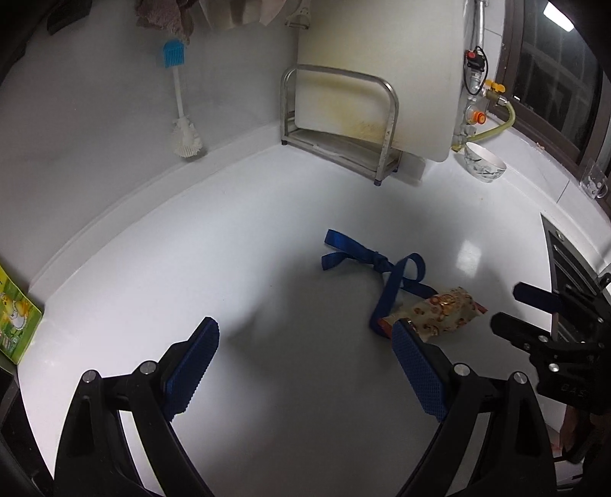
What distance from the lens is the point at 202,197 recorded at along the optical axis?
0.319 m

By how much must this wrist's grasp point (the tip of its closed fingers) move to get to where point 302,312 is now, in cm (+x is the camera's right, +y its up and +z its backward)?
(-0.3, -1.8, -8.3)

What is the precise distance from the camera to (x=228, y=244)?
26.3cm

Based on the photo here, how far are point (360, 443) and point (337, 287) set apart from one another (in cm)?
15.1

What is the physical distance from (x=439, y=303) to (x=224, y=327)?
196 mm

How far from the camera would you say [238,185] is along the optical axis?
0.338 metres

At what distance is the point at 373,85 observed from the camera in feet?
0.832

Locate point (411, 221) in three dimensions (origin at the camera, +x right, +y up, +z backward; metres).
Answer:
(0.148, 0.048, -0.302)

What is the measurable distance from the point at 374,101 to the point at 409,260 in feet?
0.743

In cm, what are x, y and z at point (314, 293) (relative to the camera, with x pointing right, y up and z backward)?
(0.9, -3.6, -22.7)

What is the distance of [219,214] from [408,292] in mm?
251

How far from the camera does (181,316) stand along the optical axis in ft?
0.664

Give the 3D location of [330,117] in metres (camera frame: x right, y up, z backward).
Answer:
(0.040, 0.229, -0.339)

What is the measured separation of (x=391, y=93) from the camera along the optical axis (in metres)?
0.236

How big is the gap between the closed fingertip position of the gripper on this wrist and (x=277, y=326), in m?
0.083

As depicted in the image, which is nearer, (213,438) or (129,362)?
(213,438)

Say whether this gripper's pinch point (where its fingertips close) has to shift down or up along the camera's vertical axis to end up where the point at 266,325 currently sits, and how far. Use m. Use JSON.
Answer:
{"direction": "down", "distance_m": 0.028}

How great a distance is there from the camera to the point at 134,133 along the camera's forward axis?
0.709 feet

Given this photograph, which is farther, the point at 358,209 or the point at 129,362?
the point at 358,209

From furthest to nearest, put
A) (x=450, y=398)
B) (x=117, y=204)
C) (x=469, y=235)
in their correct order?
(x=469, y=235) > (x=117, y=204) > (x=450, y=398)

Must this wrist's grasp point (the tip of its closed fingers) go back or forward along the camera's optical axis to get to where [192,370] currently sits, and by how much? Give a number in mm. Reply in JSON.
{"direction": "back", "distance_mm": 53}

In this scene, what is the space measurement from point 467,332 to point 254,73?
1.543ft

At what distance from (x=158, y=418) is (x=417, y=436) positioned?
0.645ft

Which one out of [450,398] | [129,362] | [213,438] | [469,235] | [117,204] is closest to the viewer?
[450,398]

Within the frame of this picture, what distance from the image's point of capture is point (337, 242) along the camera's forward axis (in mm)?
237

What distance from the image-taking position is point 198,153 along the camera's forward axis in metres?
0.316

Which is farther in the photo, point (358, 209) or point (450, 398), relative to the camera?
point (358, 209)
